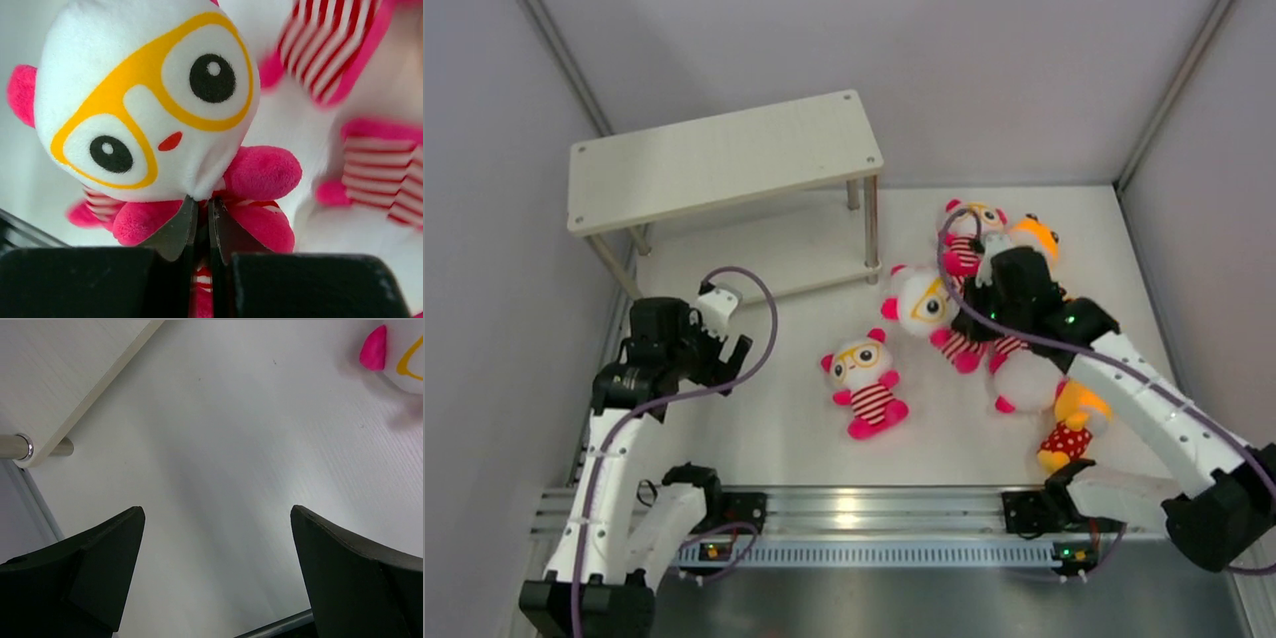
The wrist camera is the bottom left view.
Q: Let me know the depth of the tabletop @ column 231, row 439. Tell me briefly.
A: Somewhere near 0.300 m.
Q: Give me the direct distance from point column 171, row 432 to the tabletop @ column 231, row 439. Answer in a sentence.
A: My estimate is 0.073 m.
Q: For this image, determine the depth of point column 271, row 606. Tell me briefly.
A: Somewhere near 0.313 m.
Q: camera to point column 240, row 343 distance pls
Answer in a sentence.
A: The camera is 0.286 m from point column 240, row 343.
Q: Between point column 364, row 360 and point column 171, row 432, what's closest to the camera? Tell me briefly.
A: Point column 364, row 360, it seems.
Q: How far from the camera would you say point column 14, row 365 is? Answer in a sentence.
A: The depth is 0.266 m.
